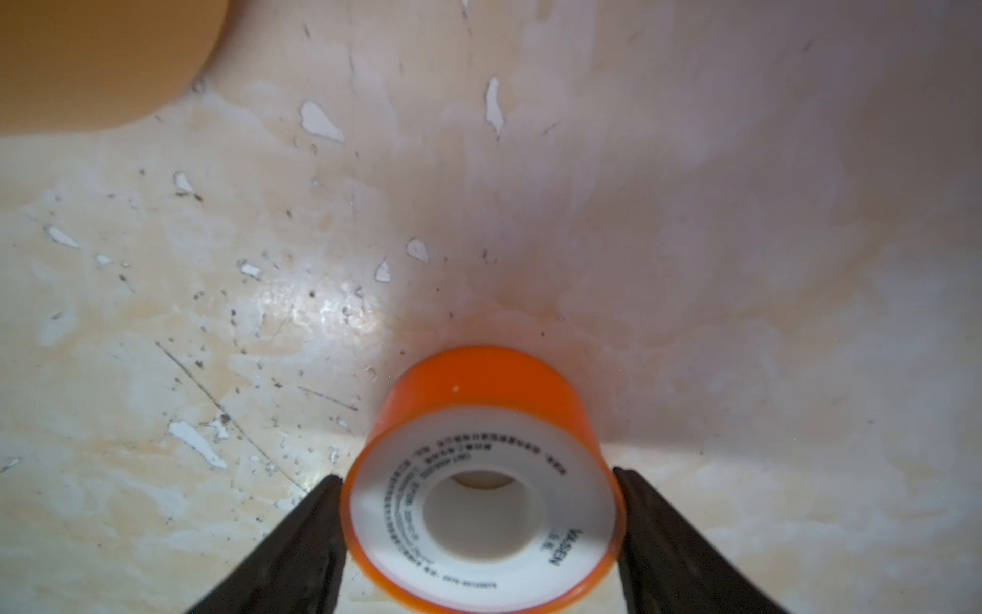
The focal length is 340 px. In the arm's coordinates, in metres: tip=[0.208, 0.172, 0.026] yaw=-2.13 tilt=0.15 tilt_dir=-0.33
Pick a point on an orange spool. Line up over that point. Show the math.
Orange spool: at (478, 393)
Spot straight below the gripper: (485, 444)
Offset right in the image ≈ -0.001 m
Offset up in the image ≈ 0.034 m
Image right, in the arm's axes = (cos(yaw), sin(yaw)) = (cos(-2.13), sin(-2.13)) = (-0.531, -0.848)
Image up, in the arm's axes = (-sin(yaw), cos(yaw)) = (0.848, -0.531)
Move = offset right * image right + offset up * image up = -0.001 * (-0.531, -0.848) + 0.034 * (0.848, -0.531) = (0.029, -0.017) m
New position = tip + move = (0.208, 0.172) + (0.029, -0.017) = (0.237, 0.155) m
Distance to move = sqrt(0.029^2 + (-0.017)^2) = 0.034 m
Lined up to begin with (within 0.02 m)? 0.034 >= 0.02, so no
